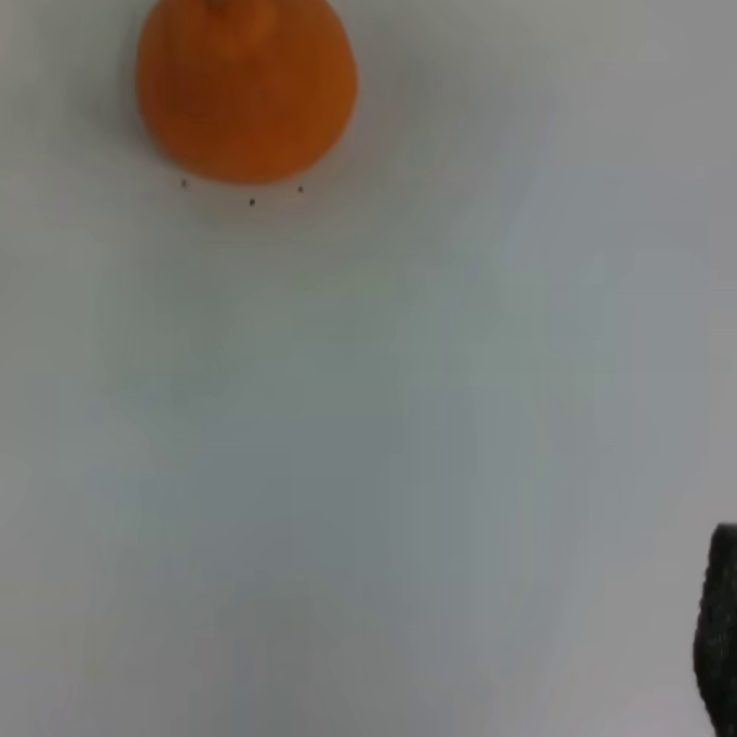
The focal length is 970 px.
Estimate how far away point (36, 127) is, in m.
0.419
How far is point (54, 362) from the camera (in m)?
0.383
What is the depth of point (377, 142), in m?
0.414
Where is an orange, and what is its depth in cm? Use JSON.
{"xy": [245, 72], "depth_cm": 34.7}
